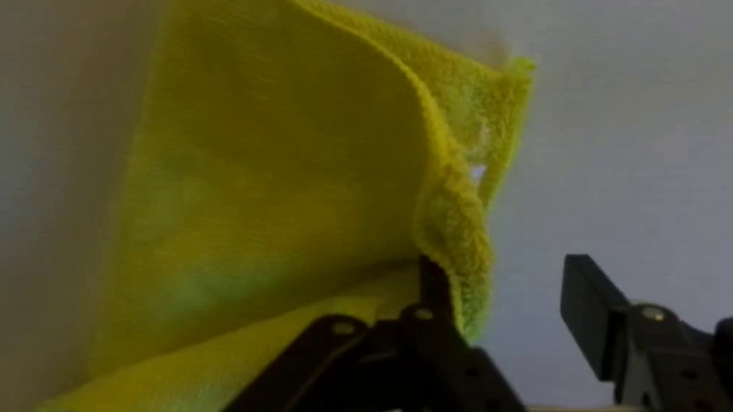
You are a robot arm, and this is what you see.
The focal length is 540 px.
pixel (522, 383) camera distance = 21.9 cm
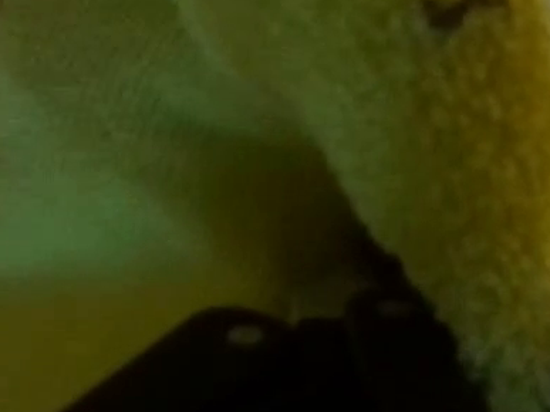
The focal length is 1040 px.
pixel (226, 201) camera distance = 16.1 cm
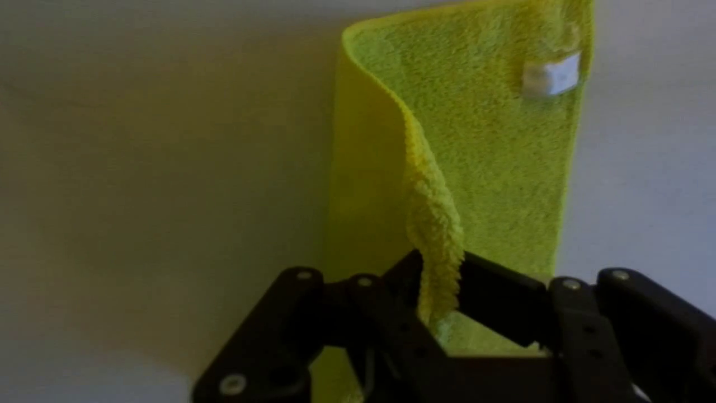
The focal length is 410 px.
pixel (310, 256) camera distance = 24.1 cm
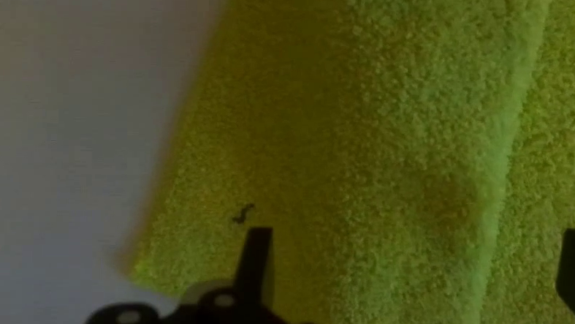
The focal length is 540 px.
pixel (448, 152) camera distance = 17.7 cm
